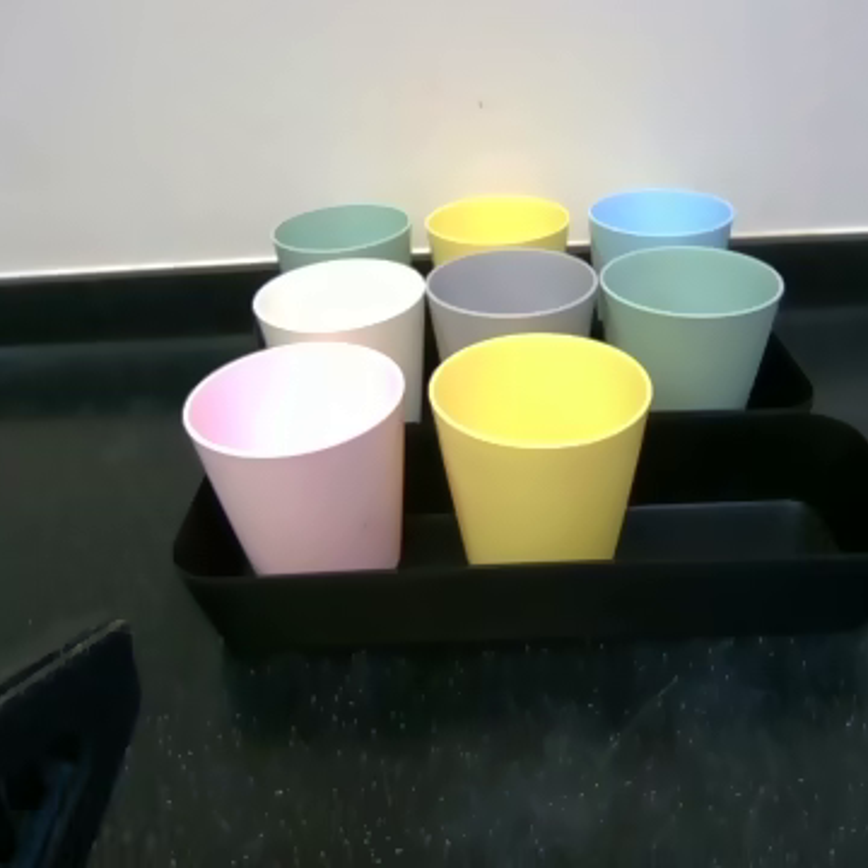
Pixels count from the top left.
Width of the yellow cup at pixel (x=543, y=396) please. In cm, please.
6.4 centimetres.
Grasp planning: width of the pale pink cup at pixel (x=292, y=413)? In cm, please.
6.7 centimetres.
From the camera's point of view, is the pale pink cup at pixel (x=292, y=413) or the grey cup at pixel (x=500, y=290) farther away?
The grey cup.
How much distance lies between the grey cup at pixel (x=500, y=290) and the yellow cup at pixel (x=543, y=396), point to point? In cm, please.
9.0 centimetres.
